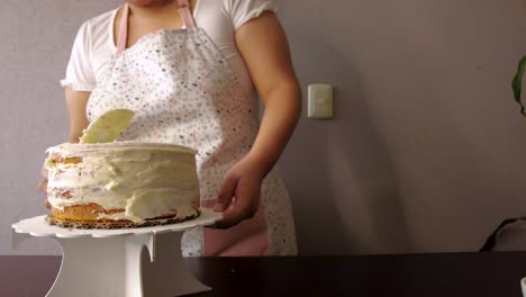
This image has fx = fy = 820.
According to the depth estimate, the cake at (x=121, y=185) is 1.40 metres from the camera.
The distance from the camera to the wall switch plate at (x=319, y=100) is 2.34 metres.
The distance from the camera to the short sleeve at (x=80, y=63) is 2.04 metres.
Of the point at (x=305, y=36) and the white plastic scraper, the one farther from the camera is the point at (x=305, y=36).
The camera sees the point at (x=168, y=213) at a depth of 1.41 metres.
